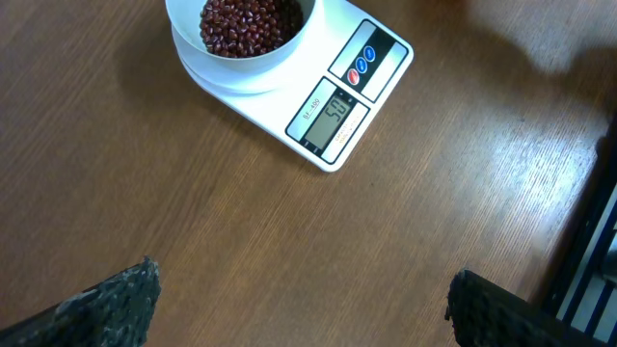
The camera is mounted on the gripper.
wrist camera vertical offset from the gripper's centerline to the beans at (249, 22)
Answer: Up: 0.071 meters
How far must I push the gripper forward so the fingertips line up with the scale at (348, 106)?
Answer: 0.226 meters
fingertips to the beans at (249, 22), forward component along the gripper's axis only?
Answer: 0.236 meters
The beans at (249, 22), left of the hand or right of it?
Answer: Left
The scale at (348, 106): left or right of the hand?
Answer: Right
